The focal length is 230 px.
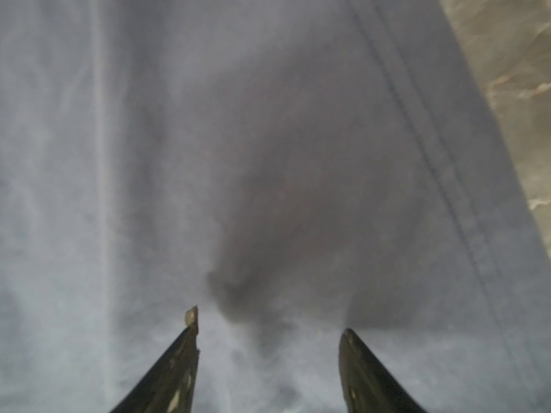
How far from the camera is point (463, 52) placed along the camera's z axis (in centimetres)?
7.7

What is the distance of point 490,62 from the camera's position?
0.251 feet

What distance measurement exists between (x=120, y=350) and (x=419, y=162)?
16.6 cm

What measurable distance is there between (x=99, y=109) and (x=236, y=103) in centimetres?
5.7

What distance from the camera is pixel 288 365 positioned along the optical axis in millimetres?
117

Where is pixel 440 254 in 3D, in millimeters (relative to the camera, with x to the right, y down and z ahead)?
(66, 18, 94)

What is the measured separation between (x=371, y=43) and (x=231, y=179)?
68mm

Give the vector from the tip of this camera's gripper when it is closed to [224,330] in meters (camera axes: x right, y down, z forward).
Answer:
(-0.023, 0.009, 0.022)

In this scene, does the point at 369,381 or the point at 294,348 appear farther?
the point at 294,348

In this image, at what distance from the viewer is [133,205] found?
0.102m

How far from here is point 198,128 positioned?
0.092 meters

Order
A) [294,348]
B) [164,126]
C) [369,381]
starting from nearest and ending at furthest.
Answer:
[369,381]
[164,126]
[294,348]

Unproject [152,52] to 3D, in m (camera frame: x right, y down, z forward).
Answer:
(-0.046, -0.054, 0.086)

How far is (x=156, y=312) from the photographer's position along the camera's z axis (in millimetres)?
117

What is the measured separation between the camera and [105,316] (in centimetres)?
11.8

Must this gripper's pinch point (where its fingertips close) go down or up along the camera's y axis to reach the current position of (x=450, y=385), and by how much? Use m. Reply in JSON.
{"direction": "down", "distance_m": 0.027}

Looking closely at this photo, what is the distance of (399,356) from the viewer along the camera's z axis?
0.108 m

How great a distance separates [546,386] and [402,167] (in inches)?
4.38

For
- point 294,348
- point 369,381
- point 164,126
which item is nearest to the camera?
point 369,381

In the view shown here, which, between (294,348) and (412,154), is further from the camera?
(294,348)

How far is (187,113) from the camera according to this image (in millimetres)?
90

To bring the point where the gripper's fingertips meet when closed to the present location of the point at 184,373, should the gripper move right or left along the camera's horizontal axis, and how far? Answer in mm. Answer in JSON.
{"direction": "left", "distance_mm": 23}

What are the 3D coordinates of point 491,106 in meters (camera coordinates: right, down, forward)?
(0.073, -0.032, 0.080)

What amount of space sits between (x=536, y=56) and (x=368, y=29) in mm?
52

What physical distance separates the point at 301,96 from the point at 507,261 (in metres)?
0.099

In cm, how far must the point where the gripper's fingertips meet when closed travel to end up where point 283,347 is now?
2.7

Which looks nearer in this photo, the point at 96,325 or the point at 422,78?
the point at 422,78
